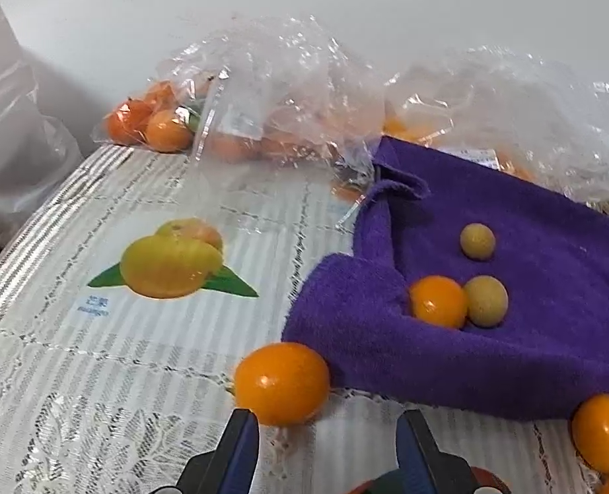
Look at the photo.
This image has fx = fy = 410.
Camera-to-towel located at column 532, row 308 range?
around 224 millimeters

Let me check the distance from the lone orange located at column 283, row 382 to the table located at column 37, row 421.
around 104 millimeters

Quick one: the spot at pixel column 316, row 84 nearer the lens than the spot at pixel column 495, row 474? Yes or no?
no

